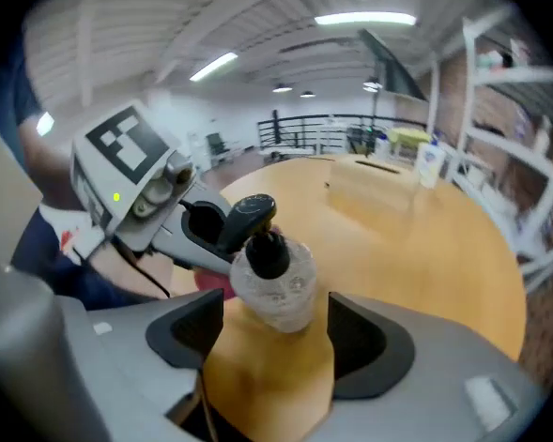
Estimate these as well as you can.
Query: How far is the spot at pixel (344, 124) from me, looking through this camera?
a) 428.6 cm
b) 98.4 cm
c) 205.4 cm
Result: c) 205.4 cm
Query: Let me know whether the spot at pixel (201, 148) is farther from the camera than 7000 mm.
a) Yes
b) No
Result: b) No
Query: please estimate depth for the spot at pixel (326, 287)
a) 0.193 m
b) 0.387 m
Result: a) 0.193 m
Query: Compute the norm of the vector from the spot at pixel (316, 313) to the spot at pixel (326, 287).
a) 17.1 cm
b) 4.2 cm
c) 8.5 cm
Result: b) 4.2 cm
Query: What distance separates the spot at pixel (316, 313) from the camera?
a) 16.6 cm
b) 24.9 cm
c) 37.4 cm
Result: a) 16.6 cm
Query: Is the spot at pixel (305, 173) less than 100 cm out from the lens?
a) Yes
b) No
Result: a) Yes
